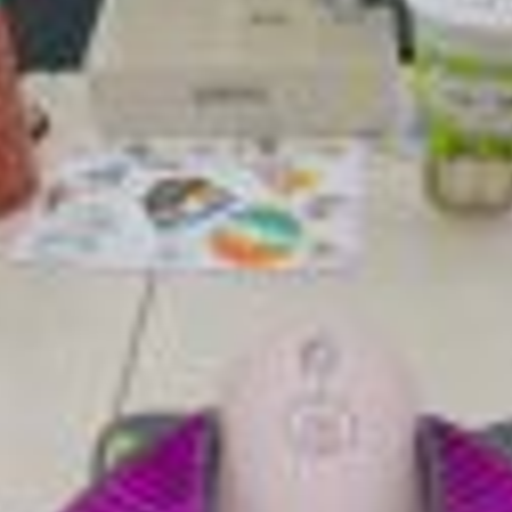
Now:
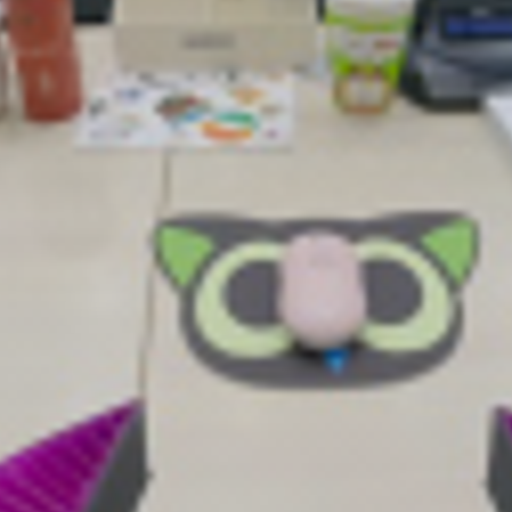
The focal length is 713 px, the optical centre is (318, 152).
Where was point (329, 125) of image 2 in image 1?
[417, 234]
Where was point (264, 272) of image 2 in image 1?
out of view
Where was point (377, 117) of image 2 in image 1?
[496, 220]
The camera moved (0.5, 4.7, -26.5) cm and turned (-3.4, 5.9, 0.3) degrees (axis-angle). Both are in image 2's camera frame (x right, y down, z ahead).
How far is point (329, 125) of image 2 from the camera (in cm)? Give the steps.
Match in image 1: (417, 234)
Lens distortion: small
With the camera's turn undone = (417, 234) rotated by (3.4, -5.9, -0.3) degrees = (343, 190)
Parallax in y = 190 - 125 = 65 px
Pixels from centre = 190 - 152 = 38 px
Depth = (focal length * move down - pixels from centre * move ahead) / parallax = (713 * 4.7 - 38 * (-26.5)) / 65 = (3351.1 - (-1007)) / 65 = 4358.1 / 65 = 67.0 cm
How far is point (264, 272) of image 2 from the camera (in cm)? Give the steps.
Match in image 1: out of view, so can't triangulate
Depth by eye: about 51.9 cm
